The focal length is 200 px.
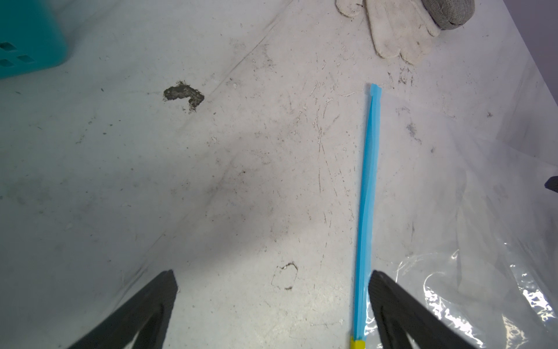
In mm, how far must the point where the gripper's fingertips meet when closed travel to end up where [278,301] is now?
82

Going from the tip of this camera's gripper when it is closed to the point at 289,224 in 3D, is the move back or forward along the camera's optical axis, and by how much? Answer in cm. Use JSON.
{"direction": "forward", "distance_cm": 8.1}

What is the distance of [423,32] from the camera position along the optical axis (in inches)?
10.50

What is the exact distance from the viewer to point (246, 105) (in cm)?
18.4

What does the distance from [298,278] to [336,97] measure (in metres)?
0.17

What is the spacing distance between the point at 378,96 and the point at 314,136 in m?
0.10

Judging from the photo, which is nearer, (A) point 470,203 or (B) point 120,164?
(B) point 120,164

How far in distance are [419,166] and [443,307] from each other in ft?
0.46

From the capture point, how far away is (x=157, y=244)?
0.14 metres

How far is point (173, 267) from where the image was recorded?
14.6 centimetres

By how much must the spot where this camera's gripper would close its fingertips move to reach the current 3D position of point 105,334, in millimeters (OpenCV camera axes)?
(-51, -4, -34)

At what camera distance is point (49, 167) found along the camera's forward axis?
0.448 feet

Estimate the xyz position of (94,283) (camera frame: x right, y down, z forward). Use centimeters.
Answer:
(-12.1, 7.1, 13.2)

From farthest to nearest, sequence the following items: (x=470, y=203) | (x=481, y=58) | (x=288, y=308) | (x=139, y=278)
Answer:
(x=481, y=58)
(x=470, y=203)
(x=288, y=308)
(x=139, y=278)

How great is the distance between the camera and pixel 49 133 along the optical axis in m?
0.14

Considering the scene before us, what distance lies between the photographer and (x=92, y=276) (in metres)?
0.13

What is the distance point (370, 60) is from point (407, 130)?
9.1 centimetres

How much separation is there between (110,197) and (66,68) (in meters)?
0.10

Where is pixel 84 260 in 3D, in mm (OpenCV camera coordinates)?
(-129, 56, 133)

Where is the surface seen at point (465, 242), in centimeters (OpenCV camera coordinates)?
(22.1, 7.6, 22.6)

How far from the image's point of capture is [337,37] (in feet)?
0.76

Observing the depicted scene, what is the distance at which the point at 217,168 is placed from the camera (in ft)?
0.55

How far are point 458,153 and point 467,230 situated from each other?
8.8cm

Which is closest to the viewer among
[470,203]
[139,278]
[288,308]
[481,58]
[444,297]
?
[139,278]

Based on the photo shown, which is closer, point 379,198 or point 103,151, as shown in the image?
point 103,151

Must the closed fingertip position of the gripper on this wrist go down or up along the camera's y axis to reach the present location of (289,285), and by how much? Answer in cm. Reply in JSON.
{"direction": "down", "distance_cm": 3.8}

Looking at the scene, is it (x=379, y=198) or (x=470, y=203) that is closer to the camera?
(x=379, y=198)
